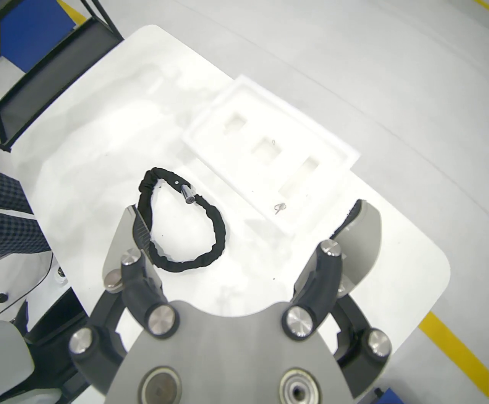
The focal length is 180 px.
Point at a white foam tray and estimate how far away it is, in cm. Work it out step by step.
Position in the image: (269, 150)
Opposite edges: (212, 103), (327, 198)
Size in pixels = √((327 - 212)² + (198 - 103)²) = 149 px
Real size ≈ 30.2 cm
Depth = focal length × real size / size in pixels = 180 × 30.2 / 149 = 36.5 cm
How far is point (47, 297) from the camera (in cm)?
61.7
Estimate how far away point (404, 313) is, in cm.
29.8
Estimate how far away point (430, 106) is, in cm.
98.8
